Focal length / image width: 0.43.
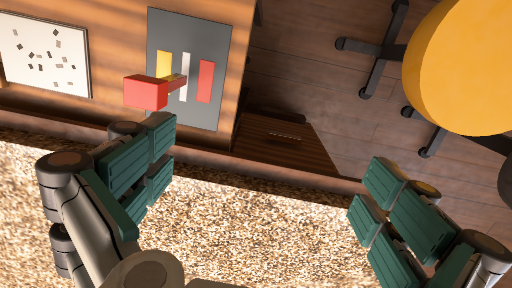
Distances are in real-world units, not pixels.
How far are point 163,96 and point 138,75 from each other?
0.152ft

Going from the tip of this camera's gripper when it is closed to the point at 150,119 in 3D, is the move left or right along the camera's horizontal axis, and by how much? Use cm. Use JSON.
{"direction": "left", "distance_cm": 6.3}

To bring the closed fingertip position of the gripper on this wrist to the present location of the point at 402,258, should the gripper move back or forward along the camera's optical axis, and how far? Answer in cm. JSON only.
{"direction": "back", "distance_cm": 4.1}

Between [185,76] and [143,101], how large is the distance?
159 mm

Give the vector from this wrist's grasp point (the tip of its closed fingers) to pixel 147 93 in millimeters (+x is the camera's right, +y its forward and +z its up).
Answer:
(-158, 171, 86)

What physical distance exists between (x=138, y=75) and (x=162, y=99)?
49 millimetres

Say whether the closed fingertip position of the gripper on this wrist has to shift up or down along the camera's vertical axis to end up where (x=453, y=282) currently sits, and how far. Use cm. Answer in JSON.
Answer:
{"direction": "down", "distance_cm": 2.2}

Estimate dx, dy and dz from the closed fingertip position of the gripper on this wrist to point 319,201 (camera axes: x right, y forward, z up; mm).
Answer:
(129, 348, -108)

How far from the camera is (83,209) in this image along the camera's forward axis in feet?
0.209

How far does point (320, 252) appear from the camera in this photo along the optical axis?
542 millimetres

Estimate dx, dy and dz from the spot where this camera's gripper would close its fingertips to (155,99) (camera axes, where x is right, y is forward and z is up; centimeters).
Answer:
(-14.8, 17.4, 7.8)

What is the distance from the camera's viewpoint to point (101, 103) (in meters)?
0.535

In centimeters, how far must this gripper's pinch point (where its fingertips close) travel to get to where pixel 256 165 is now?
37.4

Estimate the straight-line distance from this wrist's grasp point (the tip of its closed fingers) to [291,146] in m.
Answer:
0.777

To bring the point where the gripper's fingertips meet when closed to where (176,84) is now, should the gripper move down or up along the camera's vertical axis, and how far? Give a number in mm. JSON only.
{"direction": "up", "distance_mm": 124}

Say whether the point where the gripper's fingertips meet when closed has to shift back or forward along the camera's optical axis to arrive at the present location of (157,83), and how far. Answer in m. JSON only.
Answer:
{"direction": "forward", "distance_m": 0.170}

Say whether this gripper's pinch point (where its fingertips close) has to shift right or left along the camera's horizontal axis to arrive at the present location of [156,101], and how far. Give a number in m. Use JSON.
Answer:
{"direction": "left", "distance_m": 0.147}

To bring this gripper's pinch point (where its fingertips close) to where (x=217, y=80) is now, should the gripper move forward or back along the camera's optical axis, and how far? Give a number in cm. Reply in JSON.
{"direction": "forward", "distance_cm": 35.1}

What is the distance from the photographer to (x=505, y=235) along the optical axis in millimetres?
1693

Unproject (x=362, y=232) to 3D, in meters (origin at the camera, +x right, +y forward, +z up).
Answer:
(0.063, 0.136, -0.052)
